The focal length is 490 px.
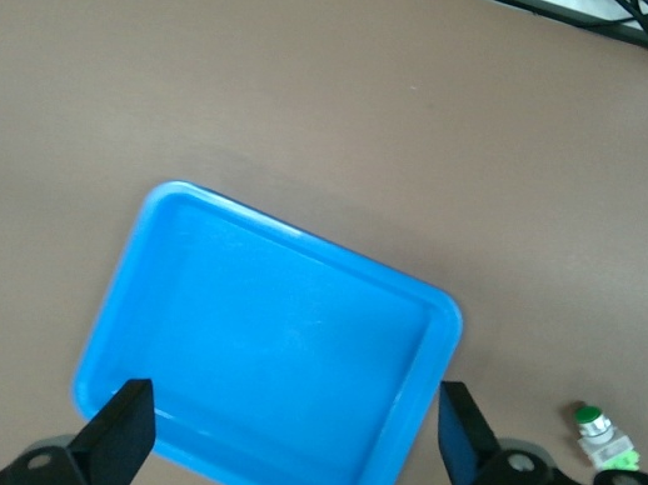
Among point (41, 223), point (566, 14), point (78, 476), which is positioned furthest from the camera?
point (41, 223)

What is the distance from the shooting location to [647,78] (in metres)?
0.468

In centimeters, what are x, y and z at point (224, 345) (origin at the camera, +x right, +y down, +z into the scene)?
(-10.3, 10.7, 50.8)

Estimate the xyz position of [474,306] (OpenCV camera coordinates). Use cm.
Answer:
(15.2, 6.5, 49.2)

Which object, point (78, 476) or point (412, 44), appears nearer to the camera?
point (78, 476)

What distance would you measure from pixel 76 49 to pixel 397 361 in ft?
1.527

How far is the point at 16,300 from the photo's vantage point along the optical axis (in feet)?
1.703

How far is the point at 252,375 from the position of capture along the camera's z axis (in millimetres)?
508

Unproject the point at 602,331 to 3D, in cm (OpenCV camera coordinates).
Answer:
(28.0, 9.0, 48.5)

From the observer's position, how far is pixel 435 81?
0.480m

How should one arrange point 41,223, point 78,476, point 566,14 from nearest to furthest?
1. point 78,476
2. point 566,14
3. point 41,223

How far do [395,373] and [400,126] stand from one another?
0.822 ft

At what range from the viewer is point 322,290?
49.9 centimetres

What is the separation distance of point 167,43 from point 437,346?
411mm

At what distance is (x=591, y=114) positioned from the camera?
0.473 metres

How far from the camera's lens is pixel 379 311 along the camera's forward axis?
49.6 centimetres

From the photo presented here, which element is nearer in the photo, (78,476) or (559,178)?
(78,476)

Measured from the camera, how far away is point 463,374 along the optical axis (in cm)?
49.6

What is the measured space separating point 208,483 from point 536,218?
0.437 meters

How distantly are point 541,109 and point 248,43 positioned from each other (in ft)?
0.993

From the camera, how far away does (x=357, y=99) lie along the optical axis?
1.594ft

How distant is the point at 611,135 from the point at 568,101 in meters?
0.054

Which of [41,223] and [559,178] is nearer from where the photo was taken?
[559,178]
